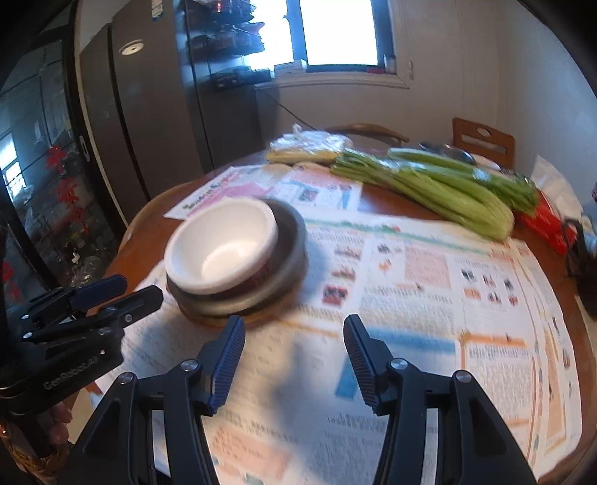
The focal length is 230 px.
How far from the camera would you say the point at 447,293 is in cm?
22.1

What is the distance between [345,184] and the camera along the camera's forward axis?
447 mm

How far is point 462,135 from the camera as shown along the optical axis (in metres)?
0.816

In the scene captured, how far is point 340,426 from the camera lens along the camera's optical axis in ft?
0.466

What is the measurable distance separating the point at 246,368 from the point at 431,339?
17.8cm

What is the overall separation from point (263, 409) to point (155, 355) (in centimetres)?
13.3

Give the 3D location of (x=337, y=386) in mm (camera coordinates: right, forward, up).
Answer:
(34, 168, -104)

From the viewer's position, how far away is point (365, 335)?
0.097 m

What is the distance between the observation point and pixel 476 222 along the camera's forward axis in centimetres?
28.8

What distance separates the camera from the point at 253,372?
185 mm

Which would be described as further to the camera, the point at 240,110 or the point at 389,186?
the point at 240,110

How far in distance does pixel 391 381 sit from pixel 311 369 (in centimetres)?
12.5

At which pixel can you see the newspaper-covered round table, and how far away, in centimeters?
(148, 231), 39.3 centimeters

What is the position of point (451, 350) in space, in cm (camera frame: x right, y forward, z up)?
(14.9, 17.1, -8.6)

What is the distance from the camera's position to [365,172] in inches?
17.40

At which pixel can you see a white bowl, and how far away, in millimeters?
(223, 249), 246 millimeters

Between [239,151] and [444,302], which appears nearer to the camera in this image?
[444,302]

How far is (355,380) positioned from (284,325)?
8.7 centimetres

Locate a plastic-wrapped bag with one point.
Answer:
(310, 146)

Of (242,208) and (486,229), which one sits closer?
(242,208)
